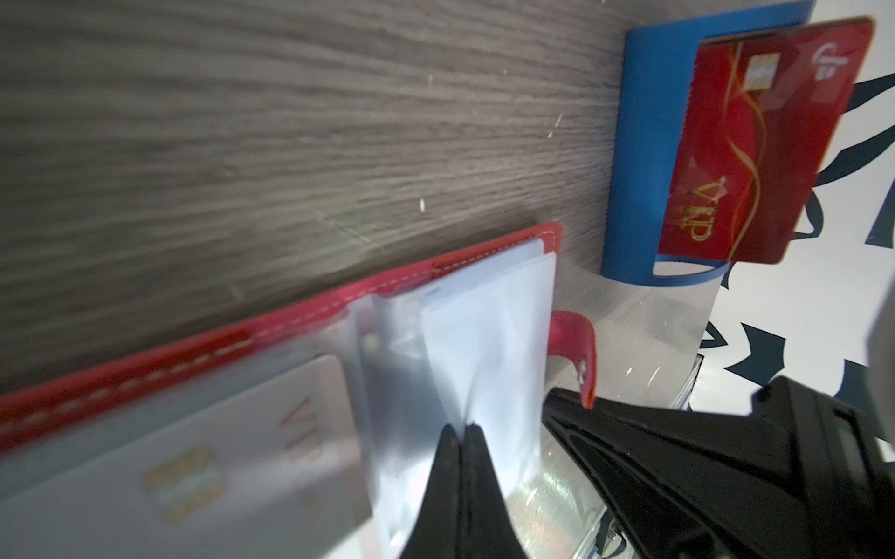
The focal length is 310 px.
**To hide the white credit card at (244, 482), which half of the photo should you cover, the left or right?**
left

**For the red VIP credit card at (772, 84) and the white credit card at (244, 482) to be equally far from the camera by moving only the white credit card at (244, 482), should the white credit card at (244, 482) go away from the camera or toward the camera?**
away from the camera

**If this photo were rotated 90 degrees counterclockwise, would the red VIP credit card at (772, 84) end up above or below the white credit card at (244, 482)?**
above

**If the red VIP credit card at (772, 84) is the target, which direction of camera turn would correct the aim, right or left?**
right

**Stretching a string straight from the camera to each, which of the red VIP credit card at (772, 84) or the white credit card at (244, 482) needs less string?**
the white credit card

